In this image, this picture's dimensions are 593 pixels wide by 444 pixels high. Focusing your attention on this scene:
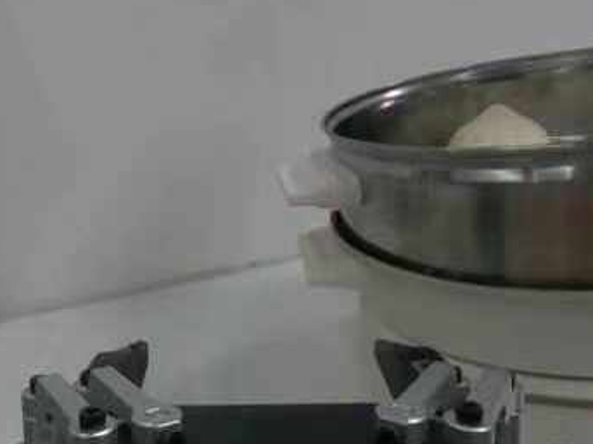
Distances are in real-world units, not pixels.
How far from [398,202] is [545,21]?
476 millimetres

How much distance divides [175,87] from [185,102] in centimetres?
2.1

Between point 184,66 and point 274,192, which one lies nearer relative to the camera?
point 184,66

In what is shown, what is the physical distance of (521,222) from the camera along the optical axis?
284mm

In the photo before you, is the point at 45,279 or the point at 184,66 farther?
the point at 45,279

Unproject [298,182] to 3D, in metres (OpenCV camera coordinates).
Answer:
(0.000, -0.026, 0.374)

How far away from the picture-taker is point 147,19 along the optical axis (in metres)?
0.621

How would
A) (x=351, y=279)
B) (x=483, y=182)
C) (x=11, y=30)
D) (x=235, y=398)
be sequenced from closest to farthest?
(x=483, y=182) → (x=351, y=279) → (x=235, y=398) → (x=11, y=30)

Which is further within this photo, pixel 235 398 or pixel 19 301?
pixel 19 301

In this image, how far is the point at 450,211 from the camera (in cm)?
30.3

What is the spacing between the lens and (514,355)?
31.8 centimetres

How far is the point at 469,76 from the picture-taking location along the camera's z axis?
0.513 metres

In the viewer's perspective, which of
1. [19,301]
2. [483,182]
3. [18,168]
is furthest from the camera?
[19,301]

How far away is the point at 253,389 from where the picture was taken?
0.493 m

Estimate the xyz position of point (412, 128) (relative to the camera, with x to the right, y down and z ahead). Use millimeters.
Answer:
(98, -81, 505)

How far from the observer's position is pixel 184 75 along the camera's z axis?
0.646 m

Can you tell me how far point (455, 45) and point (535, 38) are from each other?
92mm

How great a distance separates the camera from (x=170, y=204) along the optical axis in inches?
27.17

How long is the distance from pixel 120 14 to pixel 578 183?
520mm

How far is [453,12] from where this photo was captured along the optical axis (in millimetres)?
668

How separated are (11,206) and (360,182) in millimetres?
496

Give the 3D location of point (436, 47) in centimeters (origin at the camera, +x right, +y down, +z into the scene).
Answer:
(16.0, -20.3, 67.9)
